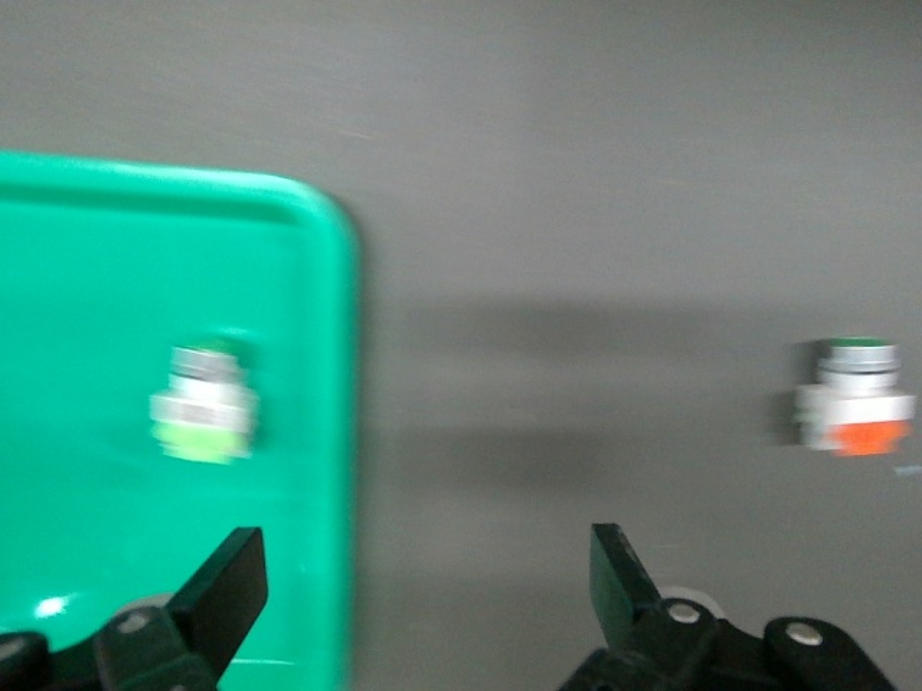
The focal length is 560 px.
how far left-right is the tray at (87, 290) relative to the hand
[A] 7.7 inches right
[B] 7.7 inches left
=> [B]
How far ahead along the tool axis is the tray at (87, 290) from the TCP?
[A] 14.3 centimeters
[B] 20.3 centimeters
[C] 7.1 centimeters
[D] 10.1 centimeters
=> [A]
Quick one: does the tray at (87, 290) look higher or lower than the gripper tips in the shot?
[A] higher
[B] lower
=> [A]
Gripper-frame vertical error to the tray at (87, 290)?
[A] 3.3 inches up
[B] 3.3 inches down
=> [A]
